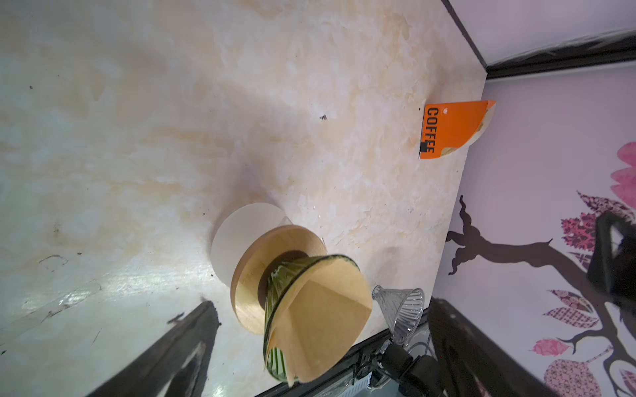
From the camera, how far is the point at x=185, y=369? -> About 3.1 in.
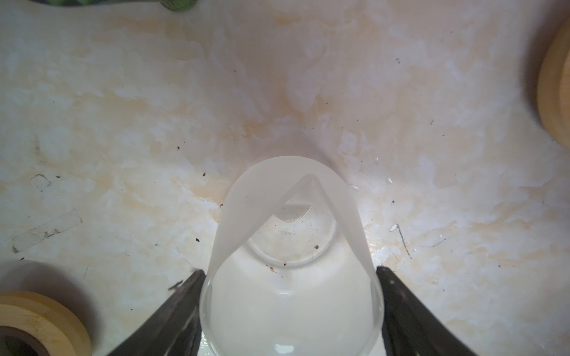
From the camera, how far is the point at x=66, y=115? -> About 5.8 in.
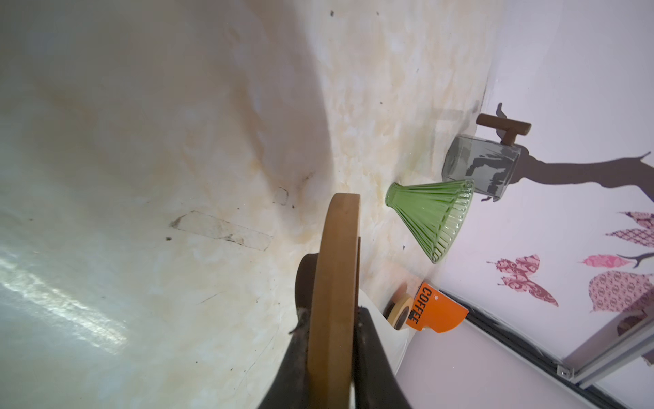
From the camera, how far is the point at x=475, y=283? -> About 32.4 in.
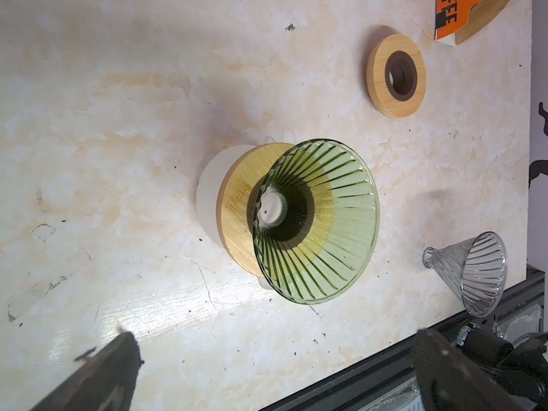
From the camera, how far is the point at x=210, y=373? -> About 12.6 in.
